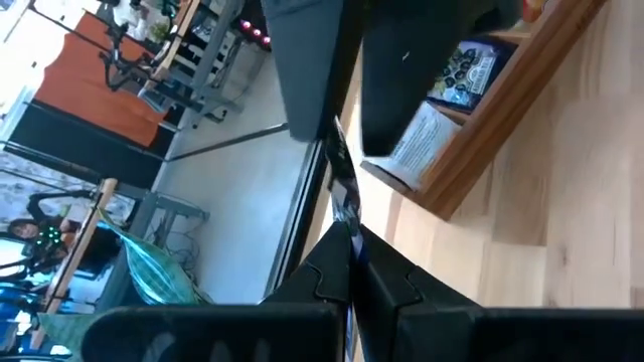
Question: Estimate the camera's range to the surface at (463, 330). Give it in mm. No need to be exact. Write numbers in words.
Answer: forty millimetres

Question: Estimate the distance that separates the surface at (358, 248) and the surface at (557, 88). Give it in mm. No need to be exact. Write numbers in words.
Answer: two hundred seventy-six millimetres

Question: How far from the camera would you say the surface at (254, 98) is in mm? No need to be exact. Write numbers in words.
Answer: three thousand five hundred seventeen millimetres

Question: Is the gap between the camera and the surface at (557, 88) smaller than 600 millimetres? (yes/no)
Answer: yes

